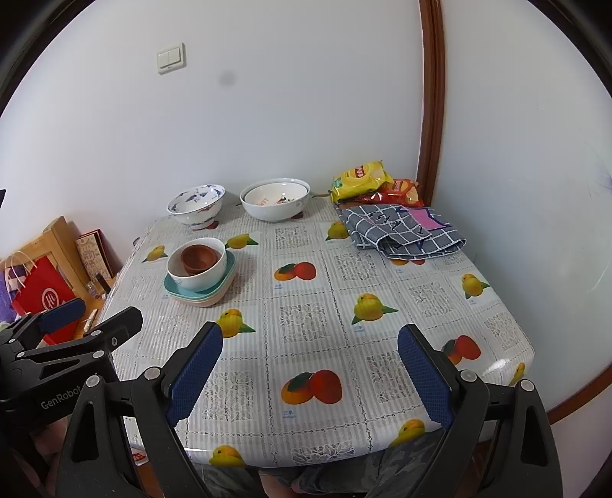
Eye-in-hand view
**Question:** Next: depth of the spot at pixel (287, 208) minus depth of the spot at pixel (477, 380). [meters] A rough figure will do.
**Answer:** About 0.51 m.

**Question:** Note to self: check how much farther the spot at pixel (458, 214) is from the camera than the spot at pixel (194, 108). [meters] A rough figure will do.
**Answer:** About 0.12 m.

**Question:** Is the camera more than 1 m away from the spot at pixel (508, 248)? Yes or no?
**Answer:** No.

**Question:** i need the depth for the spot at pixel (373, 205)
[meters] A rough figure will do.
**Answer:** About 0.58 m.

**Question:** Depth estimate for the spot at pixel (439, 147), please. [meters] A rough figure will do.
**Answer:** About 0.65 m.

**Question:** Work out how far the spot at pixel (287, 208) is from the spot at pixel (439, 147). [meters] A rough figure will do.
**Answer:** About 0.56 m.

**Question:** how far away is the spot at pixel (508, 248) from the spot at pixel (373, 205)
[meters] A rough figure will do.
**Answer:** About 0.39 m.

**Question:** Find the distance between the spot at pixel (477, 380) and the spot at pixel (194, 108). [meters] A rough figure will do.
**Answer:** About 0.79 m.

